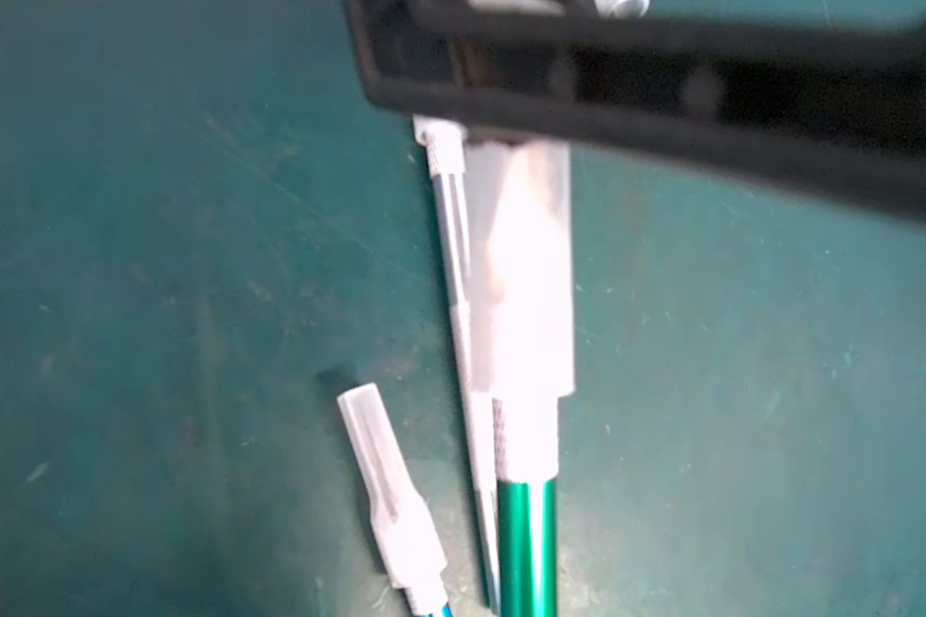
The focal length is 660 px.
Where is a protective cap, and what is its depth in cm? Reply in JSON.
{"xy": [399, 509], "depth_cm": 14.1}
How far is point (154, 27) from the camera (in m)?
0.127
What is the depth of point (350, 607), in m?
0.141
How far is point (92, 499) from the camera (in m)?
0.121
